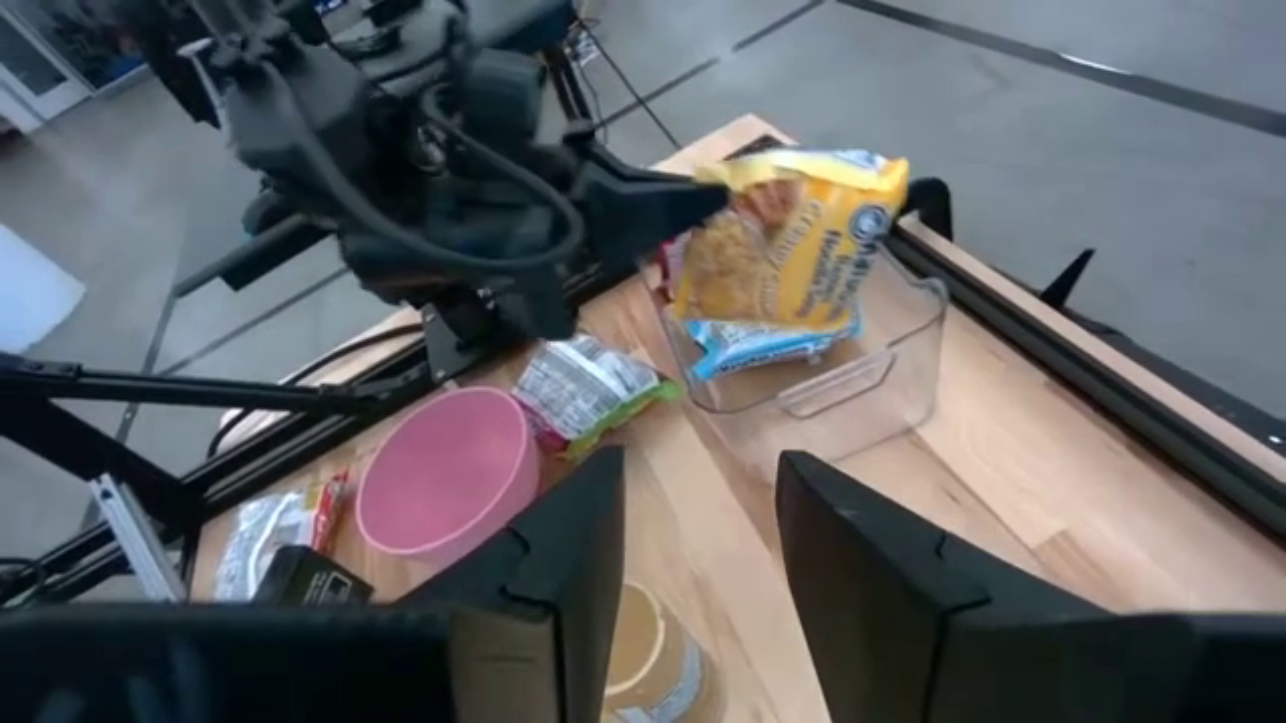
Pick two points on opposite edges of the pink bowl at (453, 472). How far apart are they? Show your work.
Physical span ≈ 14.8 cm
Edges: (367, 537), (526, 418)
Span in the image = sqrt((526 - 367)^2 + (537 - 418)^2) = 199 px
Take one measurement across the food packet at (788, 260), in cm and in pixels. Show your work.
Physical span ≈ 9.7 cm
Edges: (783, 323), (798, 151)
Span in the image = sqrt((798 - 783)^2 + (323 - 151)^2) = 173 px
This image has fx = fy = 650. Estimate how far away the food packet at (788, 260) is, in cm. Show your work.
Distance from the camera = focal length * physical span / span in the image = 650 * 9.7 / 173 = 36.4 cm
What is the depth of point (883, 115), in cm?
218.6
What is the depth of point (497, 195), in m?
0.32
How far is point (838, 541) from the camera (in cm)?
7.8
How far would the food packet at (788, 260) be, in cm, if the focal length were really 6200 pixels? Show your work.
Distance from the camera = focal length * physical span / span in the image = 6200 * 9.7 / 173 = 347.6 cm
